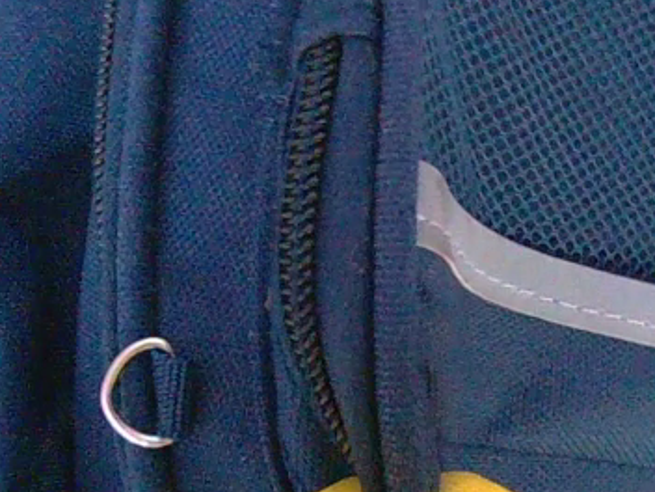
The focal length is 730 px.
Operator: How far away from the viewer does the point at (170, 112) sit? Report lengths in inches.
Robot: 4.9in
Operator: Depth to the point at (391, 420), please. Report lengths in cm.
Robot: 8.2cm
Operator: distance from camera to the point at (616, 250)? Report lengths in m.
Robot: 0.112m
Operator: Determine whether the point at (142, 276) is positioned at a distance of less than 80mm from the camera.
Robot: No
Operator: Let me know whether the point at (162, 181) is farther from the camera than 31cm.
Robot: No
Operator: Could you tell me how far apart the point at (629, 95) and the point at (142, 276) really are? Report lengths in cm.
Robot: 8.4cm
